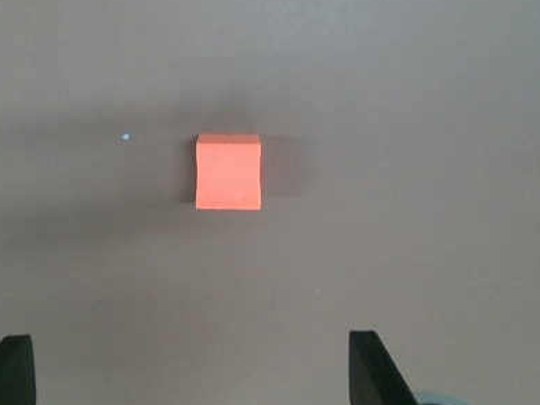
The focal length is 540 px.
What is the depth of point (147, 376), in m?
0.601
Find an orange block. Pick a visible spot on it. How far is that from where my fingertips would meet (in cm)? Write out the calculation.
Where the fingertips would meet: at (192, 342), depth: about 16.4 cm
Orange block: at (228, 158), depth: about 49.3 cm
Forward = object depth - fingertip depth = 49.3 - 16.4 = 32.9 cm
Right of the fingertips: about 1.2 cm
Down from the fingertips: about -5.0 cm
Straight-line distance = sqrt(forward^2 + right^2 + down^2) = sqrt(32.9^2 + 1.2^2 + (-5.0)^2) = 33.3 cm
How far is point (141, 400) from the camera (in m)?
0.606
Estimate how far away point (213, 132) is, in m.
0.549
